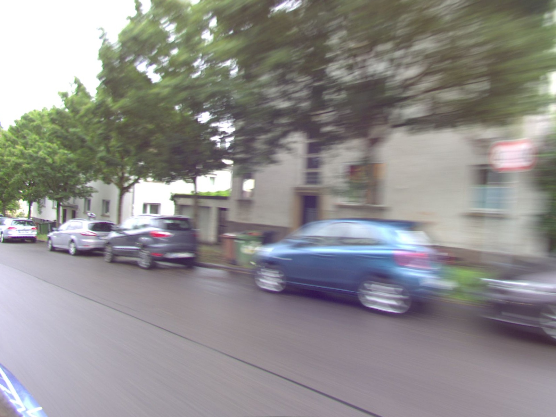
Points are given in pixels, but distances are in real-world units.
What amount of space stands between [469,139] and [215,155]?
8156mm

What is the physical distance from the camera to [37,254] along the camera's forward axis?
14744mm

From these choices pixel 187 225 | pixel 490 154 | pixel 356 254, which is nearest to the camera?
pixel 356 254

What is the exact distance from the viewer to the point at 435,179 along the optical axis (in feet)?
35.8

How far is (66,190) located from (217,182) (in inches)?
469

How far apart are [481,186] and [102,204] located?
26.8 m

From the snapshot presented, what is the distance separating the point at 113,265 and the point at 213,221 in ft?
23.6

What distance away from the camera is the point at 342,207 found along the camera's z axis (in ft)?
42.8

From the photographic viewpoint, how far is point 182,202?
2032 cm

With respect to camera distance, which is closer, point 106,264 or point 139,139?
point 106,264

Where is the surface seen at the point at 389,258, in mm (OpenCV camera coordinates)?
(1727, 742, 5350)

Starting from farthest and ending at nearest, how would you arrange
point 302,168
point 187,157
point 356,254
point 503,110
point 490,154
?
1. point 302,168
2. point 187,157
3. point 490,154
4. point 503,110
5. point 356,254

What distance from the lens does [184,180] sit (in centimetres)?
1535

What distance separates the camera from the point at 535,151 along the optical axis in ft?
30.4

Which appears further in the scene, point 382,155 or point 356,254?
point 382,155

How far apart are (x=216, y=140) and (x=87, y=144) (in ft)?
25.3

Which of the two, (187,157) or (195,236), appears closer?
(195,236)

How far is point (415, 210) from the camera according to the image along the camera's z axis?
37.0ft

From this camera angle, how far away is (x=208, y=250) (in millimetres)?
14988

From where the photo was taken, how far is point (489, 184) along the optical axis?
33.2 feet

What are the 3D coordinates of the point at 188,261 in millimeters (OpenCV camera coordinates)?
(-2904, 1672, 11315)

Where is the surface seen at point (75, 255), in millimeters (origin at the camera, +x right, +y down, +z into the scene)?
(-8264, 1852, 14250)

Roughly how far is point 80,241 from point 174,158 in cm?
523
